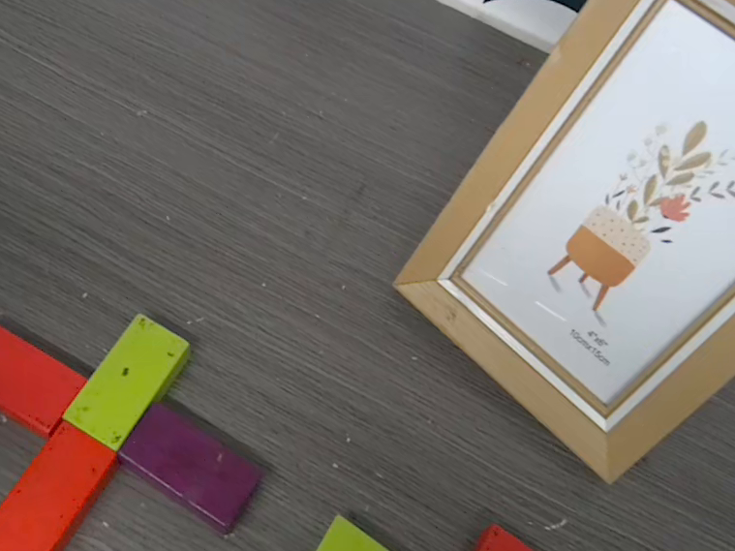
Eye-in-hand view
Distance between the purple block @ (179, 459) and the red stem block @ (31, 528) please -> 65 mm
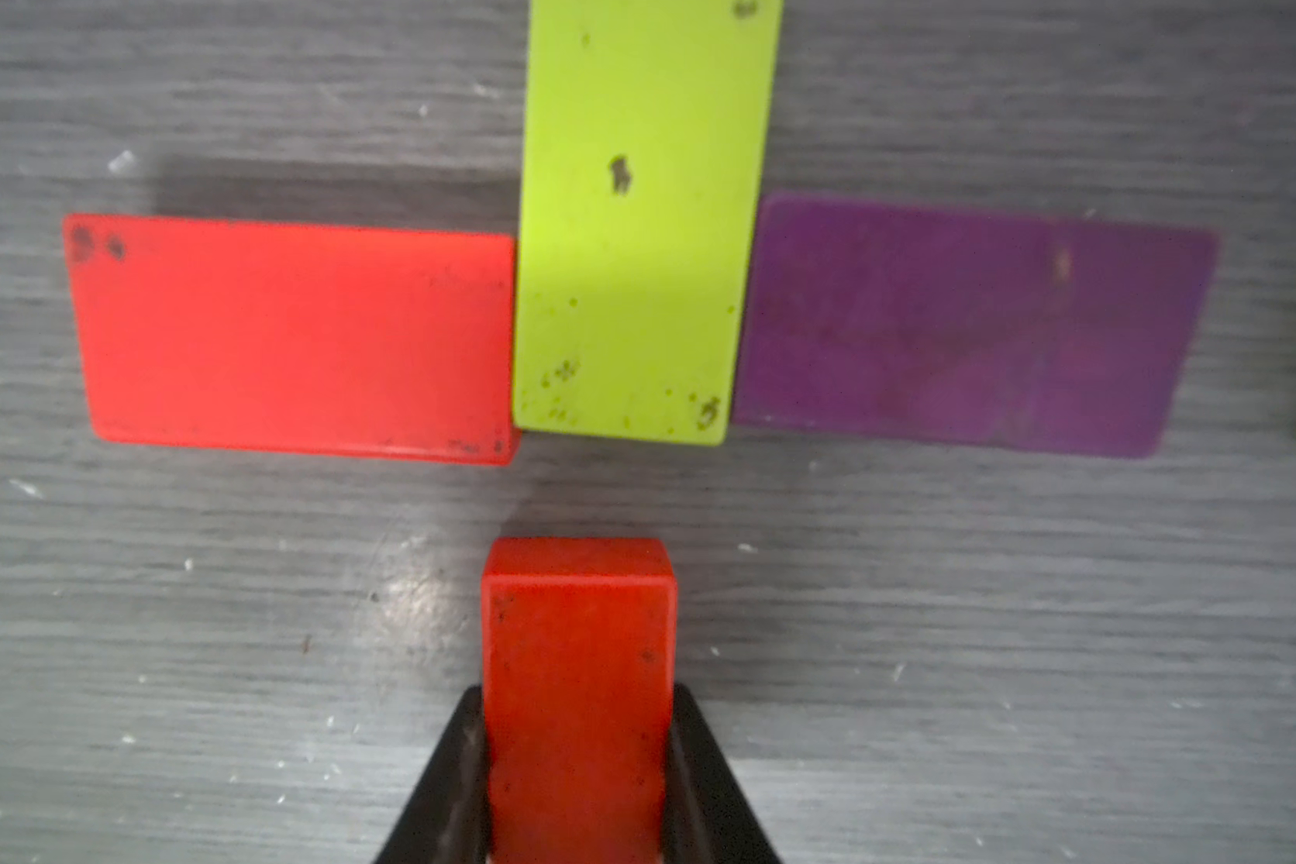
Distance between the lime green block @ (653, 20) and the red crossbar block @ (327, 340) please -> 55 mm
